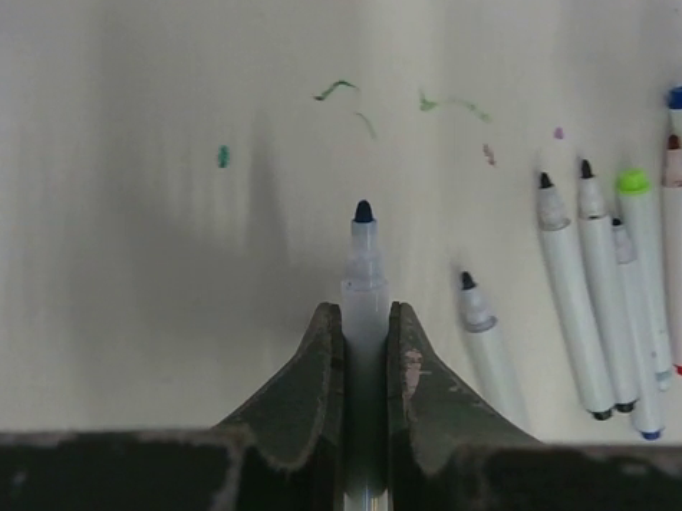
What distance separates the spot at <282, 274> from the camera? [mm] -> 145 millimeters
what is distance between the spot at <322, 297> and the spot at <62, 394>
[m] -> 0.059 meters
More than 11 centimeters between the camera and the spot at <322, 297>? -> yes
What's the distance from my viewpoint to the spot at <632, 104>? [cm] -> 18.8 centimeters
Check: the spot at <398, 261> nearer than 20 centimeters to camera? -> yes
